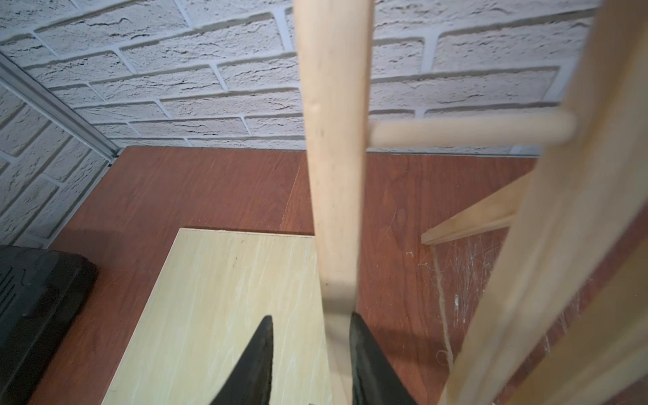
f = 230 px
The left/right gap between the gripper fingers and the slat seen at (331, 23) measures 0.003 m right.
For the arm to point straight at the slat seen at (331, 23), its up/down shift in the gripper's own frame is 0.096 m up.
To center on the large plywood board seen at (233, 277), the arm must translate left.
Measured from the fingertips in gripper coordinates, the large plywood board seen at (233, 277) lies 0.121 m left, 0.157 m down and 0.188 m forward.
